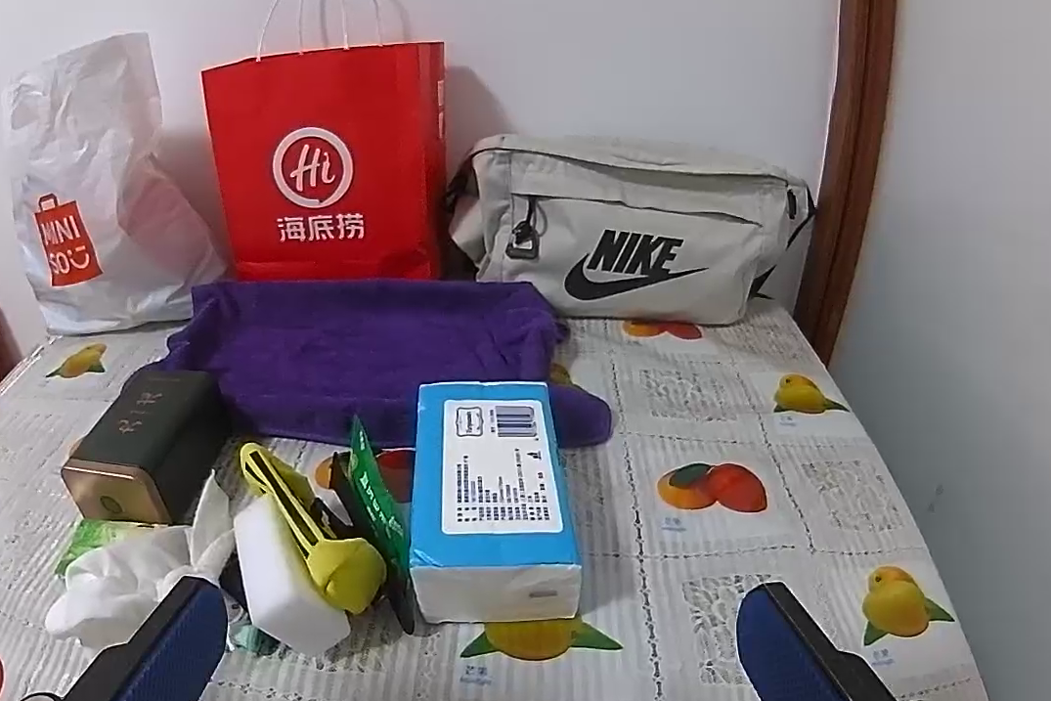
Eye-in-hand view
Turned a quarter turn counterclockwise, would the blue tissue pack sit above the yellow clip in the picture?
Yes
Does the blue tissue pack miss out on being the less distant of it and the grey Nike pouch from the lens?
No
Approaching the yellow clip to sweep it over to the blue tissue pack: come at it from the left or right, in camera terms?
Left
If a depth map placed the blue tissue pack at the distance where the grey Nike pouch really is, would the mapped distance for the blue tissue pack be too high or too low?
Too high
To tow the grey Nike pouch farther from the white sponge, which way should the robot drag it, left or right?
Right
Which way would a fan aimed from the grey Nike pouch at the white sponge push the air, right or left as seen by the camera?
Left
